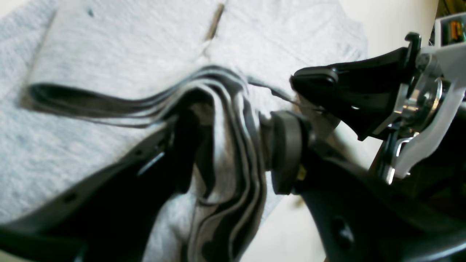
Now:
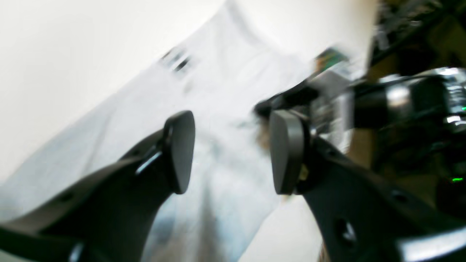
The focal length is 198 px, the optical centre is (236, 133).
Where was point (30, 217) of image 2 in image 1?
on the gripper
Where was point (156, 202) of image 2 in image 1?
on the gripper
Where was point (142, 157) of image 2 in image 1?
on the gripper
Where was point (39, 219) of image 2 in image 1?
on the gripper
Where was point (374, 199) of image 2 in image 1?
on the gripper
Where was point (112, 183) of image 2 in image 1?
on the gripper
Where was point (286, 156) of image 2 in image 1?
on the gripper
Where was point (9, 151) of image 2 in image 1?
out of view
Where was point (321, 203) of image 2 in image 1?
on the gripper
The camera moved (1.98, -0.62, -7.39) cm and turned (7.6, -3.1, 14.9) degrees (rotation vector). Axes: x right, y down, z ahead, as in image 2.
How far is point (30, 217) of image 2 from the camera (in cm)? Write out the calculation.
Same point in image 1: it moves with the camera, so can't triangulate
Depth ~ 4.9 cm
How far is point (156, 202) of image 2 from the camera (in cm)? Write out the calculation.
Same point in image 1: it moves with the camera, so can't triangulate
Depth ~ 8.8 cm
